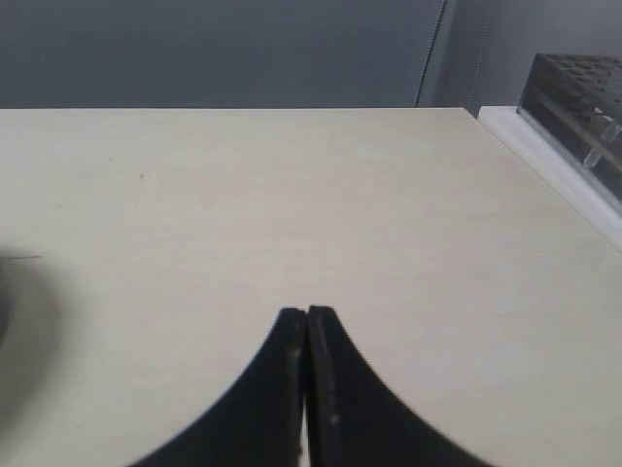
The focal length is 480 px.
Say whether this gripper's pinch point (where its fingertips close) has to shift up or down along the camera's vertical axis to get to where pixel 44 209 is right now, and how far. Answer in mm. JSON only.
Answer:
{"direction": "up", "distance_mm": 35}

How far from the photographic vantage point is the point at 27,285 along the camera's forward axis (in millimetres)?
367

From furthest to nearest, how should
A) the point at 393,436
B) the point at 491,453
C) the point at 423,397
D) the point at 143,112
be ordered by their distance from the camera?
the point at 143,112, the point at 423,397, the point at 491,453, the point at 393,436

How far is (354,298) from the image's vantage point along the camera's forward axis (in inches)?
15.09

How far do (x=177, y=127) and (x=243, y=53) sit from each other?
0.288 meters

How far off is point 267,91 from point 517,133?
441mm

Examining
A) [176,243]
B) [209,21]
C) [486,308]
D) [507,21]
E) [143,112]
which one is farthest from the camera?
[507,21]

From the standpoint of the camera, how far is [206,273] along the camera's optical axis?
1.288 ft

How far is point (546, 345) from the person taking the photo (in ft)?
1.178

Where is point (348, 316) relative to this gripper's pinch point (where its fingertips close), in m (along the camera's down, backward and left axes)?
(0.048, -0.247, -0.030)

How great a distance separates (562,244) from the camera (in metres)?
0.463

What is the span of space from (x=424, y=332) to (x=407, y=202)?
17.3cm

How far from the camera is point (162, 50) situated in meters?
0.784

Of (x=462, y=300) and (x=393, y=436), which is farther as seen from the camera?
(x=462, y=300)

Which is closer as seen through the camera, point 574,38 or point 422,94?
point 574,38

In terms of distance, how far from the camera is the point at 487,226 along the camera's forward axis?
478 mm

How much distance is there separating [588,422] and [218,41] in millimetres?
729

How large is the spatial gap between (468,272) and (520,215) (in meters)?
0.123

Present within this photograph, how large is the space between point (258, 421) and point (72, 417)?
0.270 meters

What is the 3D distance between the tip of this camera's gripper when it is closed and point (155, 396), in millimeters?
221

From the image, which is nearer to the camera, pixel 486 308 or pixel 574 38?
pixel 486 308

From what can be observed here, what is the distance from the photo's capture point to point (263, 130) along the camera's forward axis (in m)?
0.616

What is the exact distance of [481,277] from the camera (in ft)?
1.363

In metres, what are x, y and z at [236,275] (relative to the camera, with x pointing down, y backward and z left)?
(0.052, -0.393, 0.060)

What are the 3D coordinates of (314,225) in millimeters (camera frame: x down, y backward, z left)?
(12, -458, -4)

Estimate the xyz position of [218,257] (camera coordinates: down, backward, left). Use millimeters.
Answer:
(38, -410, 78)

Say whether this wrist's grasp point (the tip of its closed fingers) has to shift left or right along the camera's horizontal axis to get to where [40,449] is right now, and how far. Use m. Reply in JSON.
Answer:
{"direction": "left", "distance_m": 0.150}
